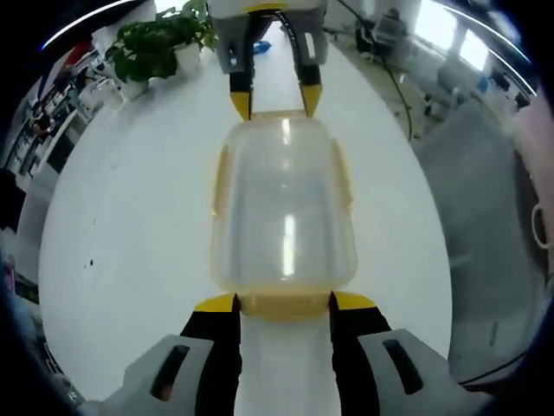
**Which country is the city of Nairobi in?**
Kenya

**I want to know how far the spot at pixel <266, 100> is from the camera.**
roughly 0.313 metres

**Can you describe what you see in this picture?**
A translucent rectangular container is between your gripper's fingers and another similar gripper at the top of the view, above a white table with green potted plants at the far end.

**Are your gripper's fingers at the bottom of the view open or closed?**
Open

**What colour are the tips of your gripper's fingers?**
Yellow

